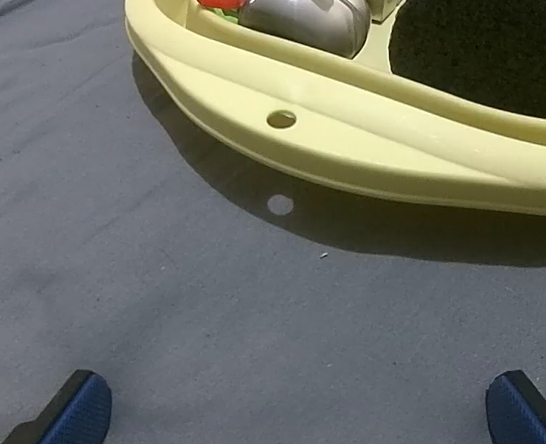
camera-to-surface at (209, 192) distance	15.1 cm
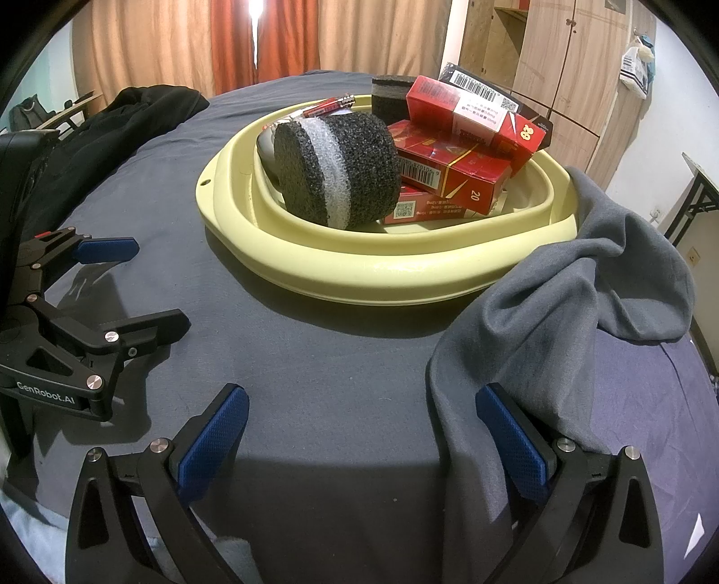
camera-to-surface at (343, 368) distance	13.4 cm
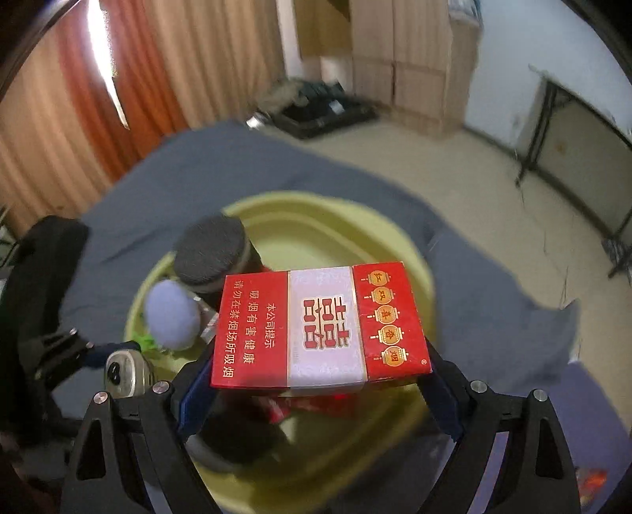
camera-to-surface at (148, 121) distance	89.5 cm
